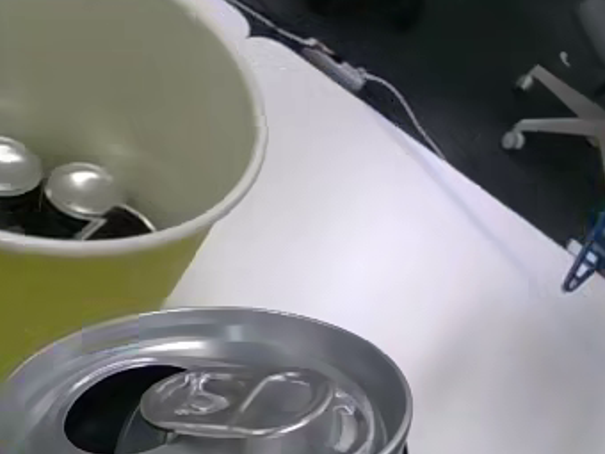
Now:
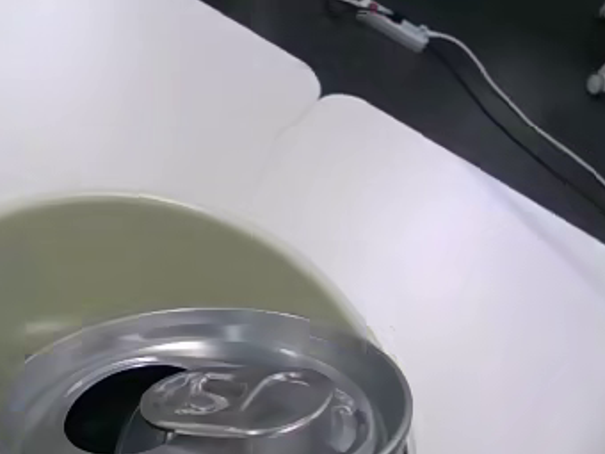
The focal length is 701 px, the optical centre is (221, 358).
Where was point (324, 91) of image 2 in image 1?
hidden
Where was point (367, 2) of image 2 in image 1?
[312, 42]
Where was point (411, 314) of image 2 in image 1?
[310, 204]
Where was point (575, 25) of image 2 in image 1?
[495, 90]
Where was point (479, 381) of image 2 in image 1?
[362, 262]
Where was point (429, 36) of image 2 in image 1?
[366, 78]
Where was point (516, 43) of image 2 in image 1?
[442, 97]
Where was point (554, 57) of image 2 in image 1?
[474, 114]
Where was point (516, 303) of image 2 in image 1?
[401, 212]
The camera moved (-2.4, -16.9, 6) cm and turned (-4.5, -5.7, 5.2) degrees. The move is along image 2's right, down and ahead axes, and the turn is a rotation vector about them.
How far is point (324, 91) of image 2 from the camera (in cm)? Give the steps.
In image 1: hidden, so can't triangulate
Estimated depth ≈ 190.3 cm
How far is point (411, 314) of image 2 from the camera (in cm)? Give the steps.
In image 1: (310, 204)
Lens distortion: small
Corrected for the turn = (310, 204) rotated by (4.5, 5.7, -5.2) degrees = (367, 131)
Disparity in y = 131 - 314 = -183 px
Pixels from centre = 131 - 358 = -227 px
Depth = (focal length × move down - pixels from centre × move ahead) / disparity = (701 × (-16.9) - (-227) × 6) / (-183) = (-11846.9 - (-1362)) / (-183) = -10484.9 / (-183) = 57.3 cm
